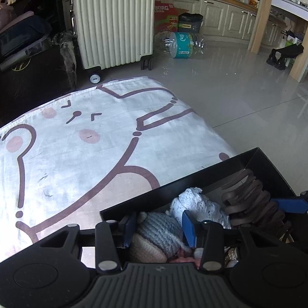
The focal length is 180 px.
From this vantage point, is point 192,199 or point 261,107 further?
point 261,107

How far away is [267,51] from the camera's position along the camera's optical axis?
5.169 ft

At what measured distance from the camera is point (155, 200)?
0.542 feet

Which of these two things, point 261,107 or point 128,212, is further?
point 261,107

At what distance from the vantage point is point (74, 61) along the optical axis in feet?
2.08

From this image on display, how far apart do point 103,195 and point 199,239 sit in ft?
0.52

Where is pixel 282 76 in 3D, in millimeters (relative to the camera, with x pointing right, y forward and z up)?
(1040, 1075, 681)

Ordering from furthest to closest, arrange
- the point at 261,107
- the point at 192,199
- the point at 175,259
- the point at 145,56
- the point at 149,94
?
the point at 145,56
the point at 261,107
the point at 149,94
the point at 192,199
the point at 175,259

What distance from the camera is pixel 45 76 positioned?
0.56 metres

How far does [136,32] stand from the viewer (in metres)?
0.67

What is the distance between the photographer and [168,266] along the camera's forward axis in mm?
56

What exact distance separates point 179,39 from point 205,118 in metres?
0.58

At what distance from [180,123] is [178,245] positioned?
0.22 metres

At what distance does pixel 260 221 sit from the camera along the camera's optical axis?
5.96 inches

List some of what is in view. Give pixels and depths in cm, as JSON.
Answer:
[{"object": "blue-grey knitted toy", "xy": [158, 227], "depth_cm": 14.8}, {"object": "cartoon bear", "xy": [89, 147], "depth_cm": 27.5}, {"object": "black open box", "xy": [262, 163], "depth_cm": 19.4}, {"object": "white ribbed suitcase", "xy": [113, 33], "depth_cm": 62.9}]

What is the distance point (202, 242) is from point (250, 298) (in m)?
0.06

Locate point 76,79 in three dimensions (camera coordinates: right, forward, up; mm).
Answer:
(-343, 685, 338)

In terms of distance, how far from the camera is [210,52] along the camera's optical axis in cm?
112.3
